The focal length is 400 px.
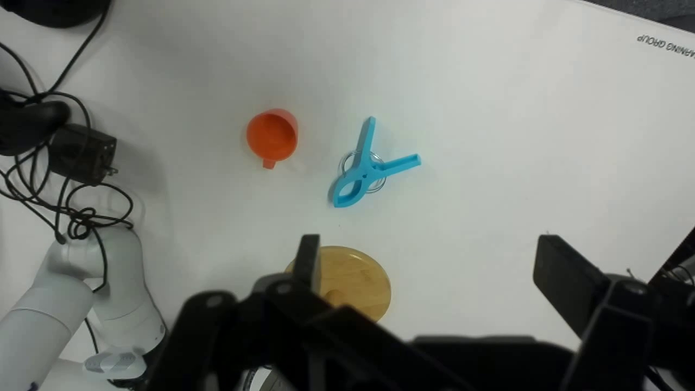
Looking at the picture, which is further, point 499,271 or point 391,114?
point 499,271

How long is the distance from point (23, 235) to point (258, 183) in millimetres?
374

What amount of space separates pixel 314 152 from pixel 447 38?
0.199 m

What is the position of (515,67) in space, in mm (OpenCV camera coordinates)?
(178, -139, 429)

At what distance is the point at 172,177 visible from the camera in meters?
0.524

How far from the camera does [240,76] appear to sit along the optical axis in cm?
45.5

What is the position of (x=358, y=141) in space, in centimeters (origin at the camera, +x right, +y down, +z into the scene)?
(1.1, -6.6, 48.2)

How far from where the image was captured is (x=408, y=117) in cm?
46.4

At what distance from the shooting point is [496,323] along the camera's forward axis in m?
0.607

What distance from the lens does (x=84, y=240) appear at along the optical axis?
0.523 m

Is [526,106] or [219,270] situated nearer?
[526,106]

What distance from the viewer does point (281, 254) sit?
1.875ft

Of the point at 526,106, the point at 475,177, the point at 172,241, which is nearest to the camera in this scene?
the point at 526,106

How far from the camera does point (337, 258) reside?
1.825ft

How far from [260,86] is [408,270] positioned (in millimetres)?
319

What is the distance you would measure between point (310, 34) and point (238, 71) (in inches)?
3.67

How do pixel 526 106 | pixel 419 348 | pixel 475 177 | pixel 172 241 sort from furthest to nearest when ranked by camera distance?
pixel 172 241
pixel 475 177
pixel 526 106
pixel 419 348

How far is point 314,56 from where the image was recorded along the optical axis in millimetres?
439

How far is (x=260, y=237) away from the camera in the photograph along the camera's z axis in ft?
1.835

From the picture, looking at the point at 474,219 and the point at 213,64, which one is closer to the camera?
the point at 213,64

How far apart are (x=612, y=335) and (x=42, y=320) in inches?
21.18

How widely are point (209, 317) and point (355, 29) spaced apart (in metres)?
0.385

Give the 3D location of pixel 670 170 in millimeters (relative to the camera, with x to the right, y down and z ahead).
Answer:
(380, -30, 472)
